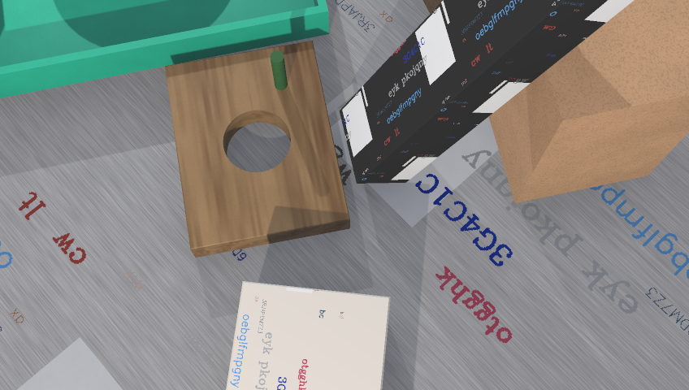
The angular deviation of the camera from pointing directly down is 20°.
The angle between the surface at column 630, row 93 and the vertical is 90°.
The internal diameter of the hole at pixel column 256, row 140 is 37 mm.
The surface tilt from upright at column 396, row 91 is 27°.
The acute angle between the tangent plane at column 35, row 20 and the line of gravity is 90°.
